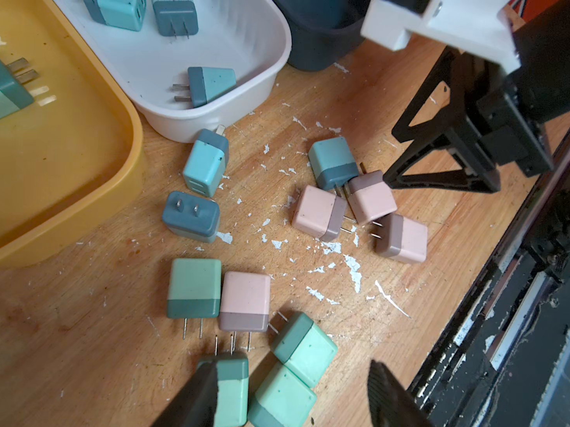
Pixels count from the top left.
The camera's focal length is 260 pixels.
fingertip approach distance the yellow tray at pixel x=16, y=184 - 15.2 cm
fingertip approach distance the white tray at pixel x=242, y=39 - 30.0 cm
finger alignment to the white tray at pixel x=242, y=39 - left: 5.4 cm; up: 13.1 cm
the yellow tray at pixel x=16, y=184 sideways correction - left: 23.3 cm
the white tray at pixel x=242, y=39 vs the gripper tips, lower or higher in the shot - higher
